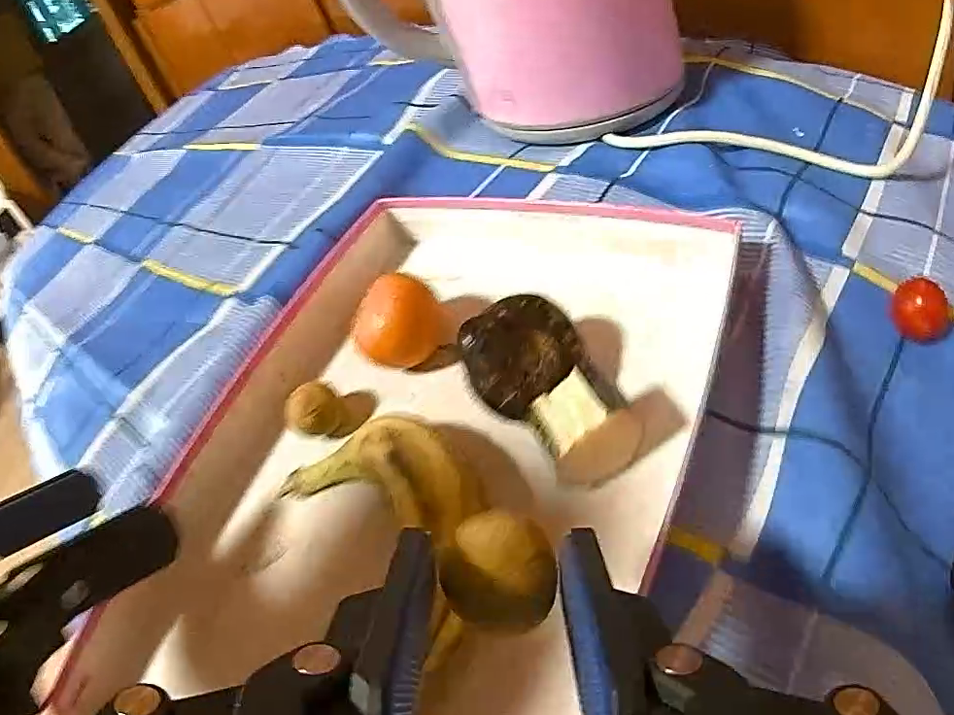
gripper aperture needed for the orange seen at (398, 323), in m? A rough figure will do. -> Approx. 0.04 meters.
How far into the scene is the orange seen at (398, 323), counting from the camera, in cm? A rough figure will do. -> Approx. 23 centimeters.
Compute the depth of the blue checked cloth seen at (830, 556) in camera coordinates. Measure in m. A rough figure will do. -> Approx. 0.14 meters.
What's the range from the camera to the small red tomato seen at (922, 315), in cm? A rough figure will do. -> Approx. 19 centimeters.
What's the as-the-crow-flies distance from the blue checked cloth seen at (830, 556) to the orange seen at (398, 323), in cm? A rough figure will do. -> Approx. 18 centimeters.
